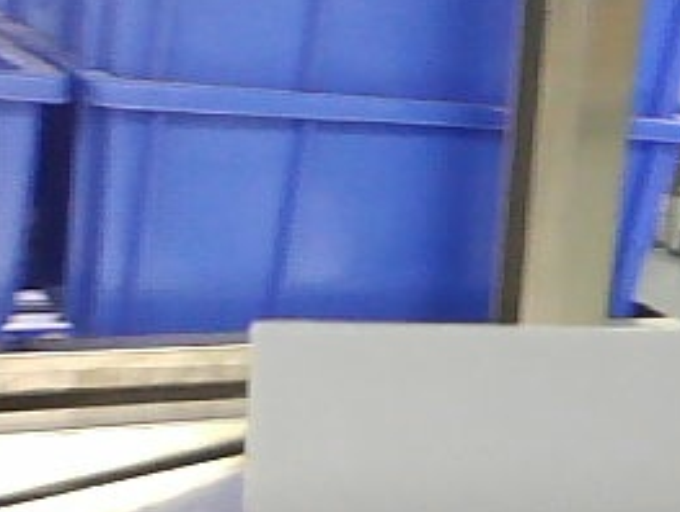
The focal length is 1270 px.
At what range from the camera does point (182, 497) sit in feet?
2.274

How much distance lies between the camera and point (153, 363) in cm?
75.5

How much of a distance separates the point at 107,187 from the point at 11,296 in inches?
3.42

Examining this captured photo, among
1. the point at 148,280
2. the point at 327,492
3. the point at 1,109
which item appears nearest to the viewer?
the point at 327,492

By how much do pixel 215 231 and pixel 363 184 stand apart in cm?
10.4

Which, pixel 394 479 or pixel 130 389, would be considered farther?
pixel 130 389

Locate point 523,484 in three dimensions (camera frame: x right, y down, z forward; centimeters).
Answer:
(1.9, 2.4, 13.5)

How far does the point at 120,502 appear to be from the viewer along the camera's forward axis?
0.685 m

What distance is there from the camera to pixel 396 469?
0.443ft

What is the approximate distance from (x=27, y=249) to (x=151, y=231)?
0.078m

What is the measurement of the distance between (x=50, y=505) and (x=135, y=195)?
0.197m

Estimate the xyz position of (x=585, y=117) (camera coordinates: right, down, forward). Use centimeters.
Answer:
(15.1, -8.5, 79.0)

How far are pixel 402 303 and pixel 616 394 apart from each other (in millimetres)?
746

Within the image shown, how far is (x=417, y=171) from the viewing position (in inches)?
33.65

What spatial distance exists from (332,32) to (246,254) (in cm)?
15.0

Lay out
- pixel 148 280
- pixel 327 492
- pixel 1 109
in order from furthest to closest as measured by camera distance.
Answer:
pixel 148 280, pixel 1 109, pixel 327 492

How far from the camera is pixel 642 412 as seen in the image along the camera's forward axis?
13.9cm

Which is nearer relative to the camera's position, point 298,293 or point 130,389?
point 130,389

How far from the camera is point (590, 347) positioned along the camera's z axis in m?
0.142

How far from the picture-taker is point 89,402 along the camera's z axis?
738 mm

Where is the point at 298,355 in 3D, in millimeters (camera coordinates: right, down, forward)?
(-5, 11, 140)

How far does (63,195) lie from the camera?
32.50 inches

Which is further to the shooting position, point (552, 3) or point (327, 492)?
point (552, 3)
